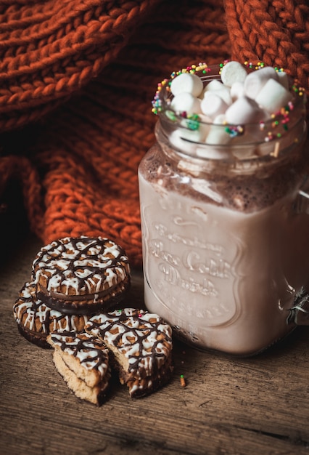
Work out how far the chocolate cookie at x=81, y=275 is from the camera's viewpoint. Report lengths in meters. 0.522
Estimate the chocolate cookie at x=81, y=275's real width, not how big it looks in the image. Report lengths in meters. 0.054
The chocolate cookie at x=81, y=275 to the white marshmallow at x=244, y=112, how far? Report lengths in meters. 0.135
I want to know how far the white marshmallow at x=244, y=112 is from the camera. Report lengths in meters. 0.457
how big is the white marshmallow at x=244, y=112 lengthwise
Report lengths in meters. 0.018
